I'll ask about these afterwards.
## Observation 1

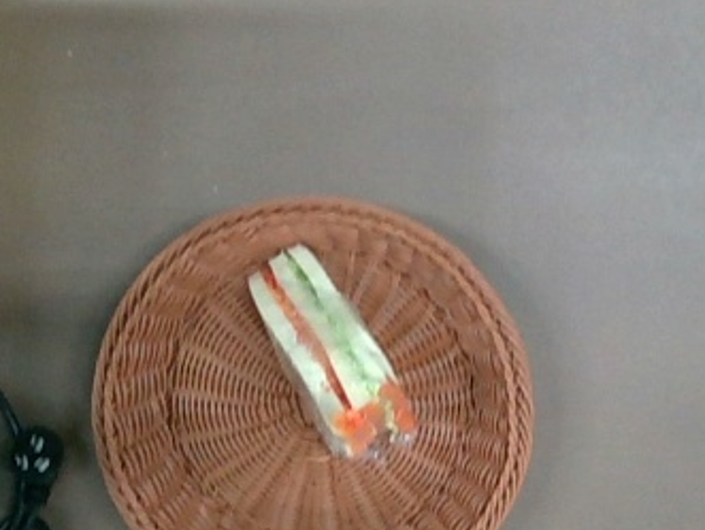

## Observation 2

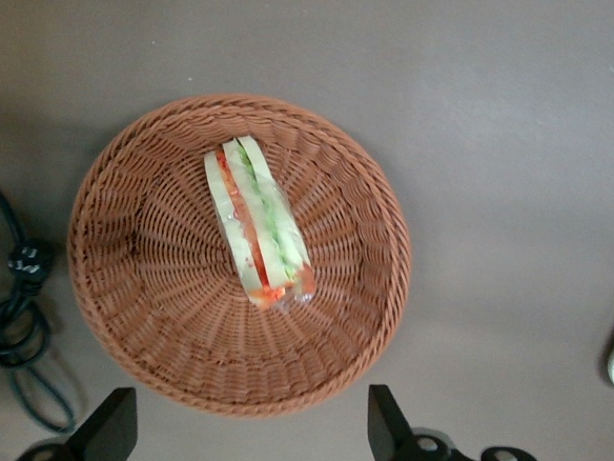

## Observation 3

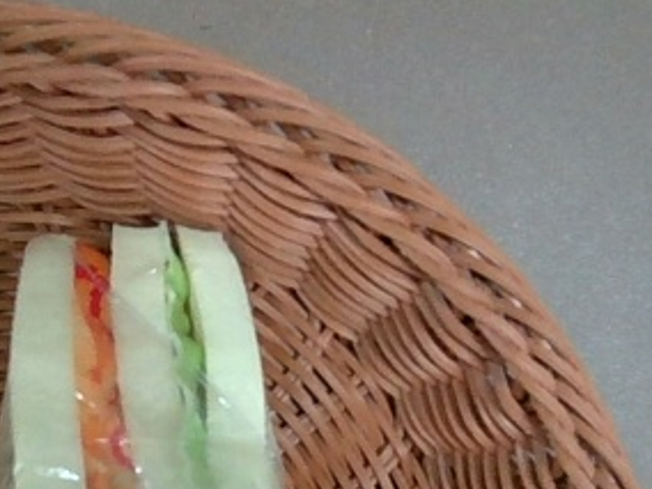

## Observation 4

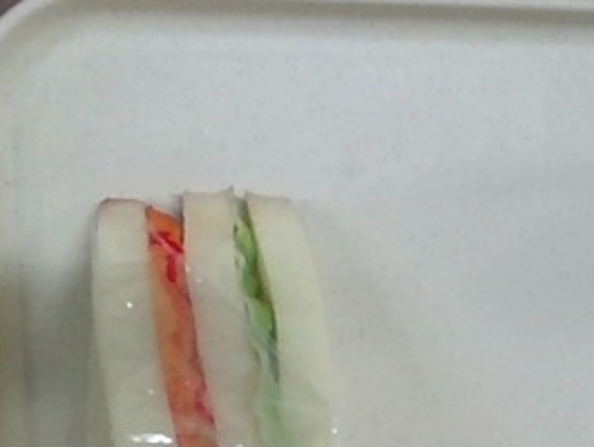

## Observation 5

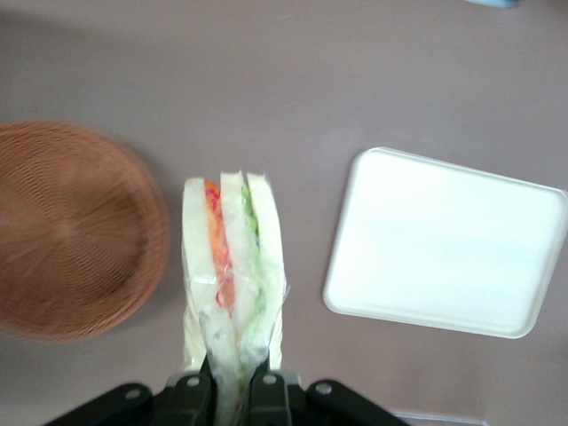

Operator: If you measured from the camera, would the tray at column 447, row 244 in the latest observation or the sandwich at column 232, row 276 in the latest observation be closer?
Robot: The sandwich.
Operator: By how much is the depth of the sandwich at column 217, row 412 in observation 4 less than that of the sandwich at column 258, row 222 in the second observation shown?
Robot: 142 mm.
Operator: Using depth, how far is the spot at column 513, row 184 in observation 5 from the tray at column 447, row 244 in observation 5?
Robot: 147 mm.
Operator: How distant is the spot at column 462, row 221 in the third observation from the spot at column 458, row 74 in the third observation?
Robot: 60 mm.
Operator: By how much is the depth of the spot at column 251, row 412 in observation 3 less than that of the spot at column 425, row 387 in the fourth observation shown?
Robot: 67 mm.
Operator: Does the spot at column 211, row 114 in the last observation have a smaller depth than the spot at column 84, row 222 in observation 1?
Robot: Yes.
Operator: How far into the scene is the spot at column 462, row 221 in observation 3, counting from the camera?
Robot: 193 mm.
